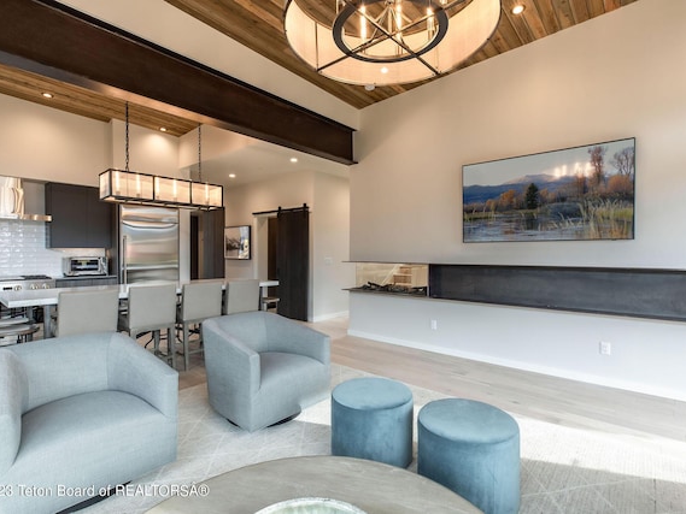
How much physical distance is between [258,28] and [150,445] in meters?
3.57

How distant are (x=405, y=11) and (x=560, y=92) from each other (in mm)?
1811

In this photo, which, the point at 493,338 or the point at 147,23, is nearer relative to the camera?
the point at 147,23

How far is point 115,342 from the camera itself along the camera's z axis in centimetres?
233

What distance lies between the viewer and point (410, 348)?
4.65 meters

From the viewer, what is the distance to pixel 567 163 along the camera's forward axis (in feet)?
11.4

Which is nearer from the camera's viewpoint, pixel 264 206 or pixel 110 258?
pixel 110 258

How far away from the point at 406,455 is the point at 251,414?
106 cm

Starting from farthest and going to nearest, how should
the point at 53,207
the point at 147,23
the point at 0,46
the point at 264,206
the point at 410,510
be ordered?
the point at 264,206 → the point at 53,207 → the point at 147,23 → the point at 0,46 → the point at 410,510

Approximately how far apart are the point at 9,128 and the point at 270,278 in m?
4.83

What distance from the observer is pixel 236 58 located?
12.1 ft

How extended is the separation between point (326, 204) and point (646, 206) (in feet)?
15.8

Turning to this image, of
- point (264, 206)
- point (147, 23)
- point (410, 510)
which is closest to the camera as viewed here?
point (410, 510)

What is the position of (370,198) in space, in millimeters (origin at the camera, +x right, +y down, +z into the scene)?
(423, -881, 5215)

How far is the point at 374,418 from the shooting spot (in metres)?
1.96

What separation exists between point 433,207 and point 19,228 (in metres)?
6.22

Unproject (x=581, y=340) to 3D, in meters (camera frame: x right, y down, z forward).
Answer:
(2.39, 0.83, 3.43)

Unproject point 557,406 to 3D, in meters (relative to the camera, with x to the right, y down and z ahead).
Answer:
(1.79, 1.25, 2.86)

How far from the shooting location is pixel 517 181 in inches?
149

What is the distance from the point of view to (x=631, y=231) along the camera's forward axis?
10.3 feet

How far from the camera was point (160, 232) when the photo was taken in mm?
6413

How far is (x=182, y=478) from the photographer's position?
2.03m

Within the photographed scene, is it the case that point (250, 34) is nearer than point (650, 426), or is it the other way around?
point (650, 426)
